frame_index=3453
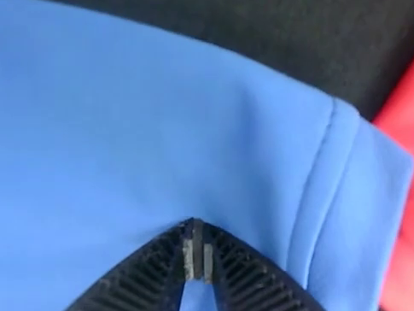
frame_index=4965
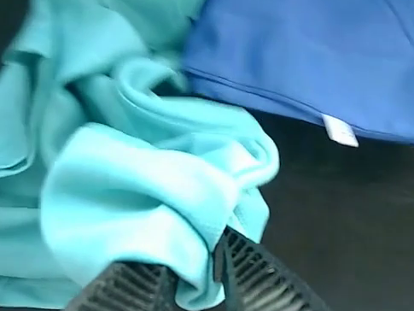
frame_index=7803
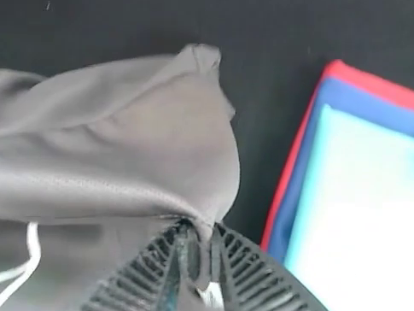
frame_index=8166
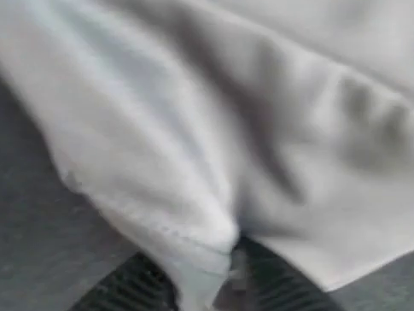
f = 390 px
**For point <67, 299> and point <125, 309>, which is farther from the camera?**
Point <67, 299>

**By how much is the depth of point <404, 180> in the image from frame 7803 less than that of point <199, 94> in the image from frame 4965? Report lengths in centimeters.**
3.2 cm

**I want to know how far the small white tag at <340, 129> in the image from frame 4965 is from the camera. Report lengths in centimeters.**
22.1 cm

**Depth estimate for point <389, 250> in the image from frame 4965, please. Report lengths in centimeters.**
26.4 cm

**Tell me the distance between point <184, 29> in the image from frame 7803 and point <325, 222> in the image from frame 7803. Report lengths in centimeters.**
14.4 cm

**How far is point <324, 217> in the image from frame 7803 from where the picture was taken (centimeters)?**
18.3 cm

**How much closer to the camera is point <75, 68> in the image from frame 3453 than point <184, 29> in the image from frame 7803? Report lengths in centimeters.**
12.2 cm

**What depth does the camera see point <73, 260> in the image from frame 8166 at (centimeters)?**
13.0 cm

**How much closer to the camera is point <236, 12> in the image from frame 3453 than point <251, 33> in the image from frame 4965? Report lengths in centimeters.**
10.4 cm

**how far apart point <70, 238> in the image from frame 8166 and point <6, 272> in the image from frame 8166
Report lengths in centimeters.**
3.0 cm

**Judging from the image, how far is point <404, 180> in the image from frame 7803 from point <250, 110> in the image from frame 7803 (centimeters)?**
9.3 cm

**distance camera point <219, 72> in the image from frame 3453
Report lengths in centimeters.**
12.1 cm

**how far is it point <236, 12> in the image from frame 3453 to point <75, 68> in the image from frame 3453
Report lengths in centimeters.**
5.3 cm

